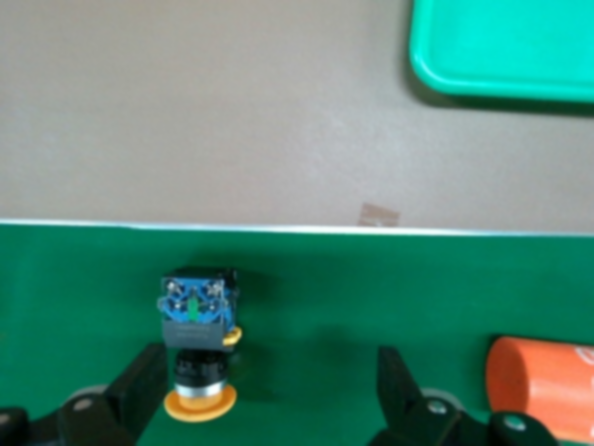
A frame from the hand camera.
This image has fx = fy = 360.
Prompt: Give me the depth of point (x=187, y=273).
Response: The distance from the camera to point (x=187, y=273) is 19.1cm.

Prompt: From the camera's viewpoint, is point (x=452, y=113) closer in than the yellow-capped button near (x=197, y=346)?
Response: No.

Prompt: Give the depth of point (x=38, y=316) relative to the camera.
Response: From the look of it, point (x=38, y=316) is 21.8cm from the camera.

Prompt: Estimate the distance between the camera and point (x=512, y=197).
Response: From where the picture was taken, point (x=512, y=197) is about 26.3cm away.

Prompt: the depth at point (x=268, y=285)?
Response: Along the camera's viewing axis, point (x=268, y=285) is 20.8cm out.

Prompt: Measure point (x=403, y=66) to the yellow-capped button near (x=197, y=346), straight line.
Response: The yellow-capped button near (x=197, y=346) lies at a distance from point (x=403, y=66) of about 23.4cm.

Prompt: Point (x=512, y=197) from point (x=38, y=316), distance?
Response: distance from point (x=512, y=197) to point (x=38, y=316) is roughly 33.0cm

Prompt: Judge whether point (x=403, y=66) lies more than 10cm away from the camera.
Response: Yes.

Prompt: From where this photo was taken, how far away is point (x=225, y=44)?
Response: Seen from the camera, point (x=225, y=44) lies at a depth of 27.3cm.

